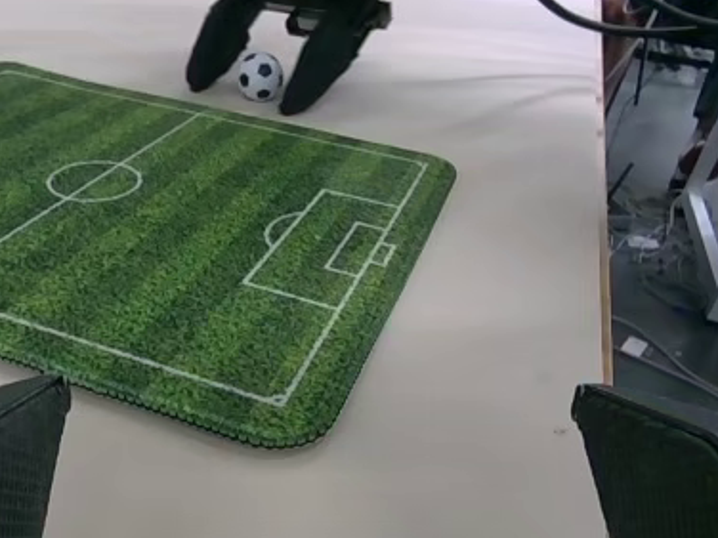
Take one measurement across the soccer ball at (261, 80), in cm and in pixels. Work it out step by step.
Physical size ≈ 2.3 cm
Edges: (261, 54), (261, 102)
Size in the image = 102 - 54 = 48 px
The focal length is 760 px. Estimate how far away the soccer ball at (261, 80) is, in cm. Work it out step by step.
Depth = focal length * physical size / size in the image = 760 * 2.3 / 48 = 36.4 cm
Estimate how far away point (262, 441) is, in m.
0.17
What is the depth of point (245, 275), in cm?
23.2
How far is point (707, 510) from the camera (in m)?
0.07
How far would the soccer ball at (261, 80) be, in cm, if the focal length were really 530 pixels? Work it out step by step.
Depth = focal length * physical size / size in the image = 530 * 2.3 / 48 = 25.4 cm
